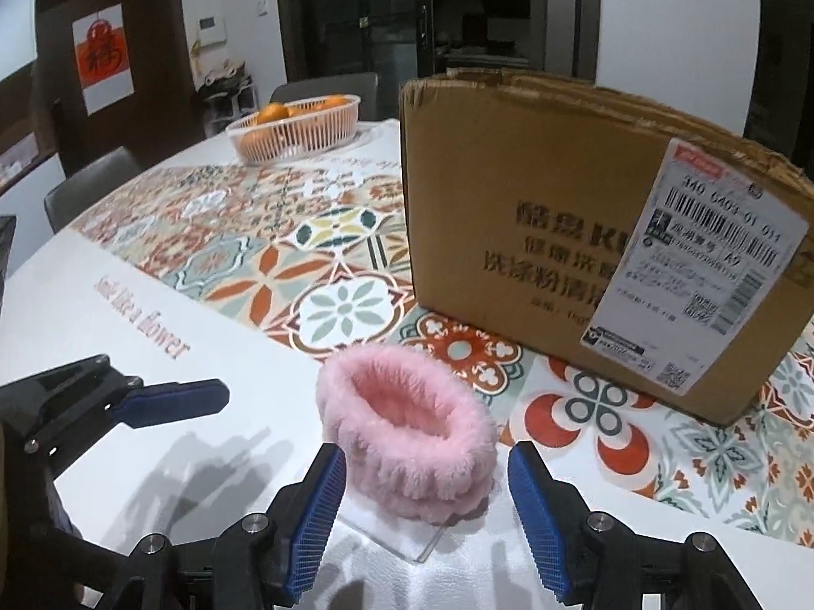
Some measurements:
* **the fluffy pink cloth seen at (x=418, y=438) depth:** 0.13 m
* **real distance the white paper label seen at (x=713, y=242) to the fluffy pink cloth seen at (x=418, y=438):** 0.15 m
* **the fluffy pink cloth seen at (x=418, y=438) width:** 0.09 m
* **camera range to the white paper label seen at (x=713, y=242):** 0.12 m
